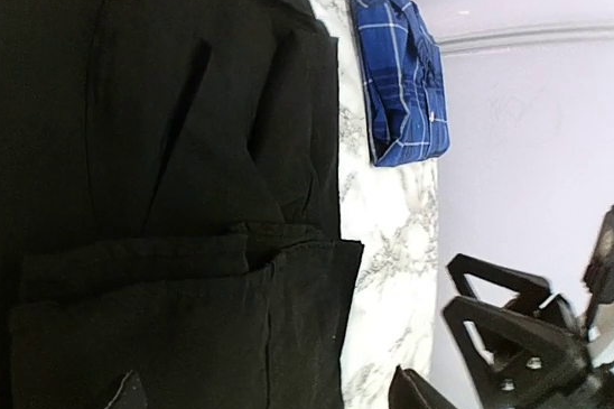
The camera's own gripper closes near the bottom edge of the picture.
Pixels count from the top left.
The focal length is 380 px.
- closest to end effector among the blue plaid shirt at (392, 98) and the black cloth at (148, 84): The black cloth
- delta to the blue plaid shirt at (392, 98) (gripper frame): Right 0.125 m; up 0.031 m; forward 0.295 m
